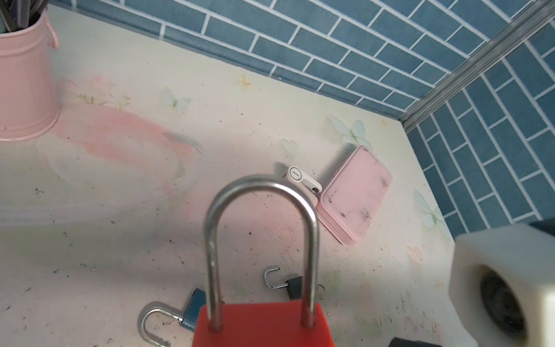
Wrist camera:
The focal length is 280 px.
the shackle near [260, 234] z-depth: 36.5 cm.
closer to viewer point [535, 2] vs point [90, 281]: Point [90, 281].
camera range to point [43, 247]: 23.8 cm.
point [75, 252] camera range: 24.9 cm.
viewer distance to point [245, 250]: 34.2 cm.
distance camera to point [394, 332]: 40.0 cm.
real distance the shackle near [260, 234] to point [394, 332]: 24.4 cm.
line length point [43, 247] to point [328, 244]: 34.7 cm.
